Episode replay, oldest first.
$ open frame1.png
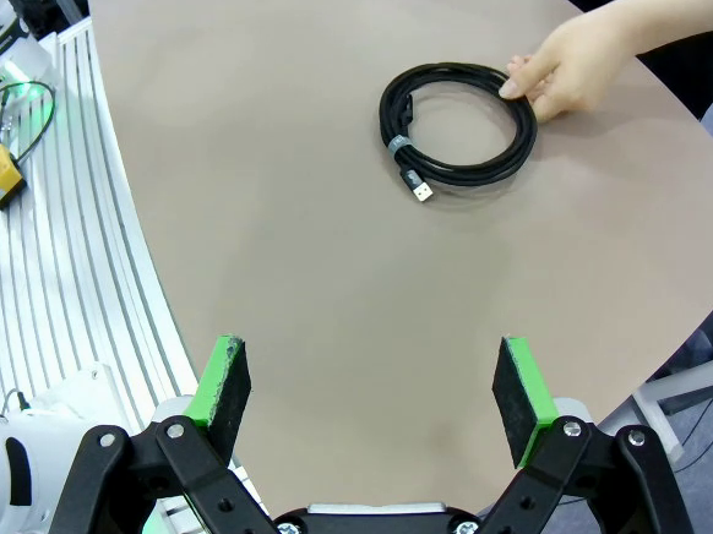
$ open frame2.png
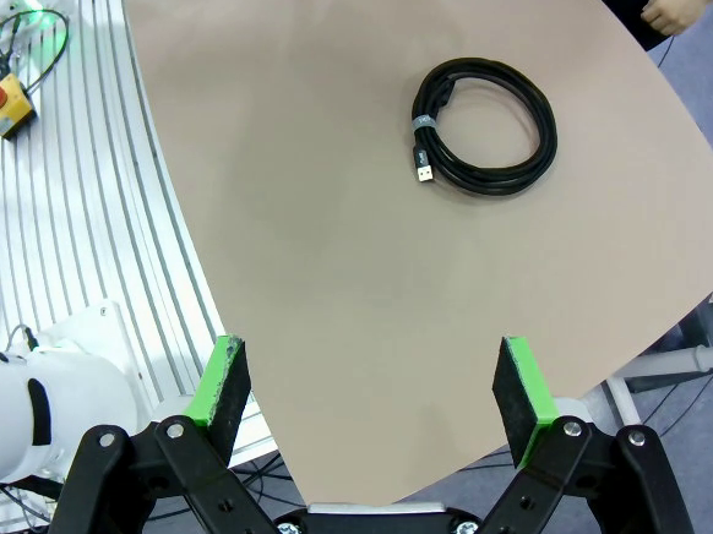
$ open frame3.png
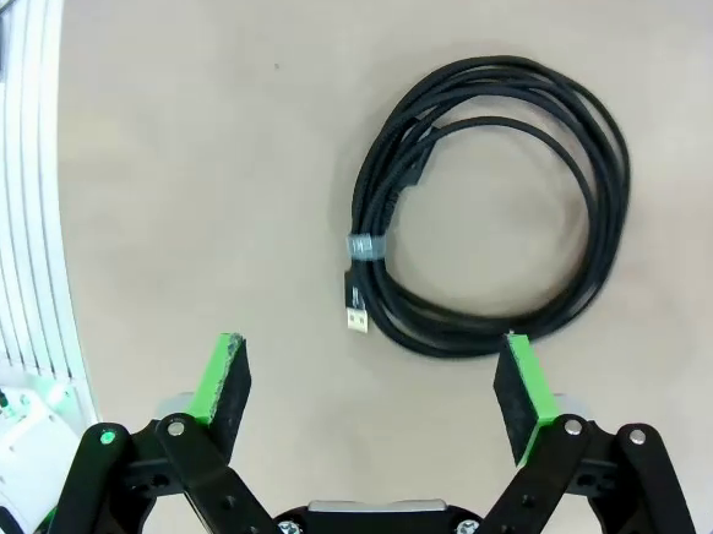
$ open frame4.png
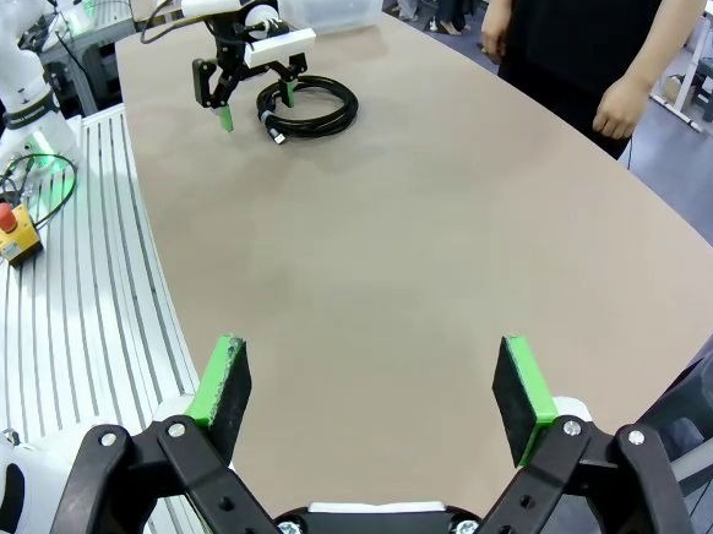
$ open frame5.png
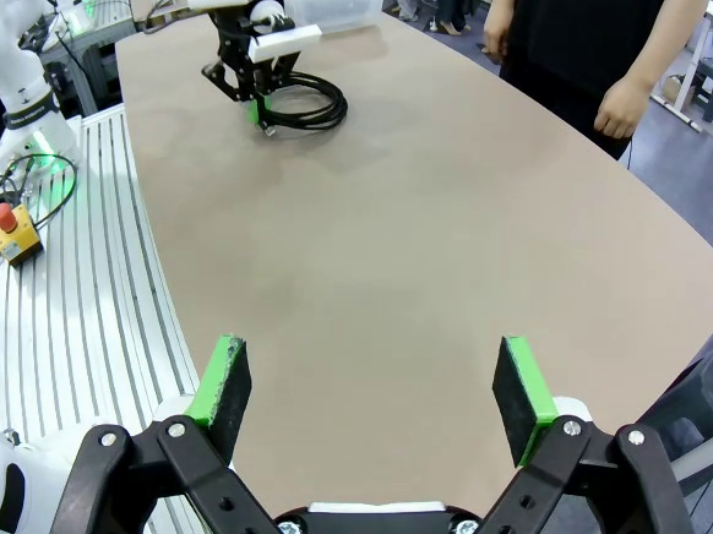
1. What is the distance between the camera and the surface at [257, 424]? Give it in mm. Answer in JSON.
{"result_mm": 328}
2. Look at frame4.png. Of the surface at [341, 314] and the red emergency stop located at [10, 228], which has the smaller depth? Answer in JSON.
{"result": "surface at [341, 314]"}
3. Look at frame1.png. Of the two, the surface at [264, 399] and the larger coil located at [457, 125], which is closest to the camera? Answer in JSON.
{"result": "surface at [264, 399]"}
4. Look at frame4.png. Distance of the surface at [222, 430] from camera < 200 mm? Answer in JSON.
{"result": true}
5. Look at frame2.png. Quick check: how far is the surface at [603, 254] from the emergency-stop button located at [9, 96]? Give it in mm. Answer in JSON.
{"result_mm": 842}
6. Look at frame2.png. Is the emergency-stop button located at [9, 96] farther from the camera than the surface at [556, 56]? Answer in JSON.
{"result": true}
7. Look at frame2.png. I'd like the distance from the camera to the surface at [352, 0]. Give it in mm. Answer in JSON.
{"result_mm": 445}
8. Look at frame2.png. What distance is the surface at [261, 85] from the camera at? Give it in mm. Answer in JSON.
{"result_mm": 412}
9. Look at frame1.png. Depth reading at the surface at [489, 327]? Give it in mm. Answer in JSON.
{"result_mm": 327}
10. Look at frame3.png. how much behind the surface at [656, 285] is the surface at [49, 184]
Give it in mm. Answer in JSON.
{"result_mm": 154}
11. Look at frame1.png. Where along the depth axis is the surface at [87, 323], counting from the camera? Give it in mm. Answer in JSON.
{"result_mm": 494}
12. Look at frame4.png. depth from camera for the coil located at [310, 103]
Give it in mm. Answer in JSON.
{"result_mm": 624}
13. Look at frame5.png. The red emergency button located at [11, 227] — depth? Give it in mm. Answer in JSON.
{"result_mm": 583}
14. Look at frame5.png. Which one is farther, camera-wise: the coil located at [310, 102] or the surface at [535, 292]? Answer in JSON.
{"result": "coil located at [310, 102]"}
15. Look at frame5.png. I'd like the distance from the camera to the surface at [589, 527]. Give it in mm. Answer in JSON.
{"result_mm": 915}
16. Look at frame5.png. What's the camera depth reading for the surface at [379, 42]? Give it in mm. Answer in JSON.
{"result_mm": 783}
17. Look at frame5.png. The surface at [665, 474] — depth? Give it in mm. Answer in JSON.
{"result_mm": 72}
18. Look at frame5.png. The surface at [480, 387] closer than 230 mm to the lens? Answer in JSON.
{"result": false}
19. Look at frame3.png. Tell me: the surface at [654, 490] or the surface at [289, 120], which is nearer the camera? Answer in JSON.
{"result": "surface at [654, 490]"}
